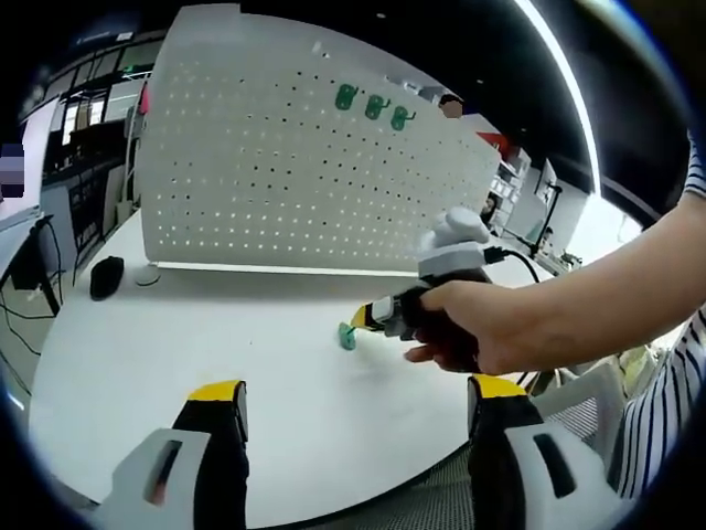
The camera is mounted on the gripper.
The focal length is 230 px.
When the spot at pixel (451, 268) and the spot at pixel (246, 140) are compared by distance to the camera, the closer is the spot at pixel (451, 268).
The scene depth at the spot at pixel (451, 251) is 20.2 cm.
Between the spot at pixel (248, 87) and the spot at pixel (509, 216), the more distant from the lens is the spot at pixel (509, 216).
The image puts the spot at pixel (435, 410) at a depth of 24.7 cm.
Along the camera's viewing axis, the spot at pixel (269, 126) is 27.0 cm out.
The Euclidean distance from the spot at pixel (435, 410) to the spot at pixel (269, 126) measures 44.2 cm.
